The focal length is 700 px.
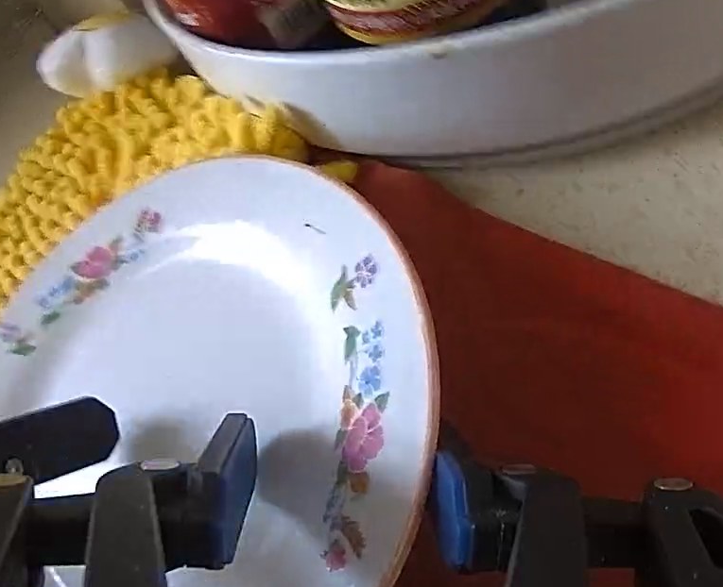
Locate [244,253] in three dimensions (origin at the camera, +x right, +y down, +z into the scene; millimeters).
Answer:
(-30, -10, 178)

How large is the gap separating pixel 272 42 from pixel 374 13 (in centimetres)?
5.2

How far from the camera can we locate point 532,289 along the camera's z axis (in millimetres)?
186

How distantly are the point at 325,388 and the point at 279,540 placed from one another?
0.03m

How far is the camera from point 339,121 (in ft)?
0.67

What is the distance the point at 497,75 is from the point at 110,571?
147 mm

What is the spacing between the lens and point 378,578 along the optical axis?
11.3 cm

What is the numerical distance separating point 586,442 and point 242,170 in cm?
11.0

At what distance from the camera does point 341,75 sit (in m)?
0.18

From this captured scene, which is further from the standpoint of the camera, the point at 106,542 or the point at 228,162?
the point at 228,162

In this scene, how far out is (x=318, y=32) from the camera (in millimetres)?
216

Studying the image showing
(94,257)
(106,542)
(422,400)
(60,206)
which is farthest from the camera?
(60,206)

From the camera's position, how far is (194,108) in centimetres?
26.0

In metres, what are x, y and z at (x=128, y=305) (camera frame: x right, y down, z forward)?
(-0.066, 0.004, 0.194)

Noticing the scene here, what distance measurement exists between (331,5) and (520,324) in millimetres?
102

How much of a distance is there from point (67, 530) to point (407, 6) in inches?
5.78

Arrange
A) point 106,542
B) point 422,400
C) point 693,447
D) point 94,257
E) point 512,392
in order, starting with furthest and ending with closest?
point 94,257 → point 512,392 → point 693,447 → point 422,400 → point 106,542

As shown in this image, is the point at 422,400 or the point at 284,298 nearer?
the point at 422,400

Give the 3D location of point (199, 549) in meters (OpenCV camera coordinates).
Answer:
(-0.023, 0.037, 0.095)

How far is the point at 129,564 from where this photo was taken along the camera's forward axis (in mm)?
69

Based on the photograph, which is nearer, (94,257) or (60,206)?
(94,257)

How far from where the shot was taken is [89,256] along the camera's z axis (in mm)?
201

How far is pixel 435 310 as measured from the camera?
0.19m
